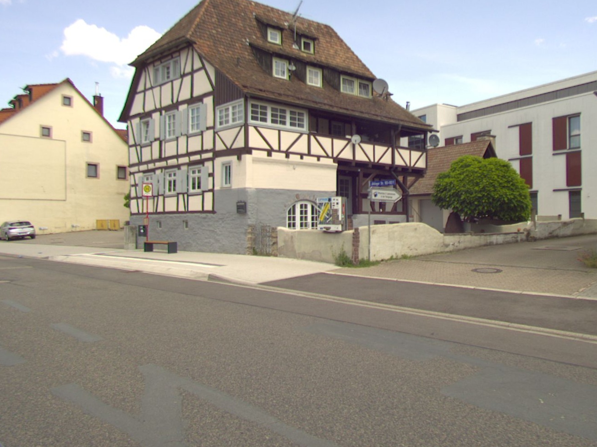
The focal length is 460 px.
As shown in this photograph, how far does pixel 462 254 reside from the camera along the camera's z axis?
15.2 metres

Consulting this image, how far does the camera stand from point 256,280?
38.0ft

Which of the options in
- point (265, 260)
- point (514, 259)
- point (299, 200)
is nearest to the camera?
point (514, 259)

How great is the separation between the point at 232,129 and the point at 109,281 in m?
7.75

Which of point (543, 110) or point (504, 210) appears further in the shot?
point (543, 110)

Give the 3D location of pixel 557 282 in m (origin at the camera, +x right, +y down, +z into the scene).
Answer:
(5.51, 1.24, 9.25)

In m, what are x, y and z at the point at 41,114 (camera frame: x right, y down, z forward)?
(-22.11, -9.23, 41.73)

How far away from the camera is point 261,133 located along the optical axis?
1789cm

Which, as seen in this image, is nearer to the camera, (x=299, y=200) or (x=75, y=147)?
(x=299, y=200)

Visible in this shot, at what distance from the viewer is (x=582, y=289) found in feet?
28.2

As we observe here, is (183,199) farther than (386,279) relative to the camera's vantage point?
Yes

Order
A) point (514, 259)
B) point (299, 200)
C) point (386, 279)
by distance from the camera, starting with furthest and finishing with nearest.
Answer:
point (299, 200) → point (514, 259) → point (386, 279)

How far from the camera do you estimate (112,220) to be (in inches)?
1792

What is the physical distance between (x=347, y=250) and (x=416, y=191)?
1887cm

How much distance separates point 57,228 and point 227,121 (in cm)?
3026

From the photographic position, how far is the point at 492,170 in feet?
66.4

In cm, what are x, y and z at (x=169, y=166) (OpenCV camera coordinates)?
(-576, -253, 2132)

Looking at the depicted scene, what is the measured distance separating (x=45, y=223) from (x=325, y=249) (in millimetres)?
35471

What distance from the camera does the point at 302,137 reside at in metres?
19.0

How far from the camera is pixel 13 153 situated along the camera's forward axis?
40.4 meters

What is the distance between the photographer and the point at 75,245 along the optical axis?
30.2 metres

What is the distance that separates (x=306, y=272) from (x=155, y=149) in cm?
1265

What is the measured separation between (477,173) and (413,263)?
8983 millimetres
